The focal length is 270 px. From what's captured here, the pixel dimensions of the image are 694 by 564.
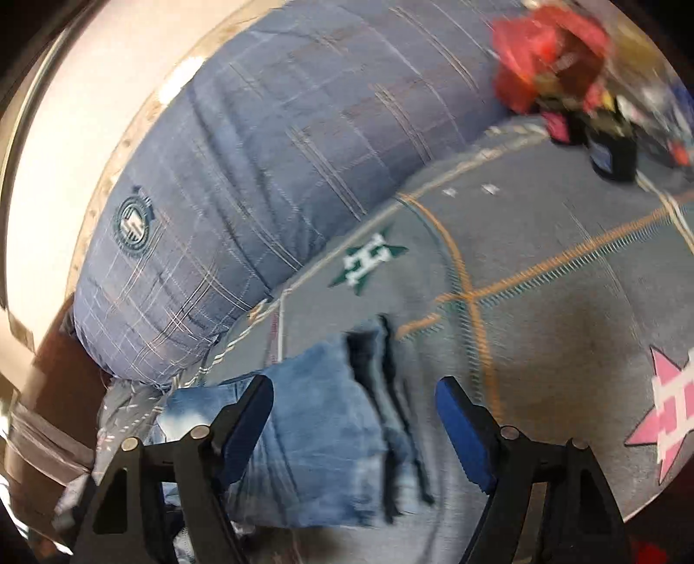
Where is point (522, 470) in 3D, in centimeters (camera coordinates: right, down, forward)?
(5.0, 4.9, 5.4)

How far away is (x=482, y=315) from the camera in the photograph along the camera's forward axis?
0.15m

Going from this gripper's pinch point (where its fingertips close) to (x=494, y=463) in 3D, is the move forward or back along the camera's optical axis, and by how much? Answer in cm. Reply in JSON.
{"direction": "back", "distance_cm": 6.7}

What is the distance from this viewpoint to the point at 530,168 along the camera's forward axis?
0.18 m

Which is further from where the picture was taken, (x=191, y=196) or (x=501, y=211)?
(x=191, y=196)

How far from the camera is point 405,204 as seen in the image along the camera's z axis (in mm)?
282

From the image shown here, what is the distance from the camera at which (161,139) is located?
1.038ft

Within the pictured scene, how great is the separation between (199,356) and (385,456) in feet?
1.76

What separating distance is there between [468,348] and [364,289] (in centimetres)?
11.9

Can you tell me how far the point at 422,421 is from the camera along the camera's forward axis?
0.487ft

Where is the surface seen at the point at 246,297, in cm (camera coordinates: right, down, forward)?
(-19.6, -1.0, 47.0)

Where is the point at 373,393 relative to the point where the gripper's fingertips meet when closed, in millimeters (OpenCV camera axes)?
(14, 26, 48)

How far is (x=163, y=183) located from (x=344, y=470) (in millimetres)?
509

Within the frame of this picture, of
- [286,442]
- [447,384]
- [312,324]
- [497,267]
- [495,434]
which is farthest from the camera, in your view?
[312,324]

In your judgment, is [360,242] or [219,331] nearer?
[360,242]

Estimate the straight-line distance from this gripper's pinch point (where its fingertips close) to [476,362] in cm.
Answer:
7.6

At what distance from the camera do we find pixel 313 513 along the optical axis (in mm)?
151

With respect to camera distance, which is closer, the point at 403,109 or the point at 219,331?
the point at 403,109

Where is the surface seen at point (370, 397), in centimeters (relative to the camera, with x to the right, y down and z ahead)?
(1.3, 6.6, 17.7)

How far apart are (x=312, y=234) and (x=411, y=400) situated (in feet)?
1.07

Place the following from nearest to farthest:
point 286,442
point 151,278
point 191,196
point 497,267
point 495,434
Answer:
point 495,434, point 497,267, point 286,442, point 191,196, point 151,278

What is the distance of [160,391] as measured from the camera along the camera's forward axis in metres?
0.60

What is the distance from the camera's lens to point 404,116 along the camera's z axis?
1.044ft

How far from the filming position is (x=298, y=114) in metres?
0.32

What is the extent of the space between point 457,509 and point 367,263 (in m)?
0.23

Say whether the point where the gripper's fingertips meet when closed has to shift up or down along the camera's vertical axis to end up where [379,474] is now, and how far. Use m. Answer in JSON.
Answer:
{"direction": "down", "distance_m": 0.072}

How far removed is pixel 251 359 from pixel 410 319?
0.22 meters
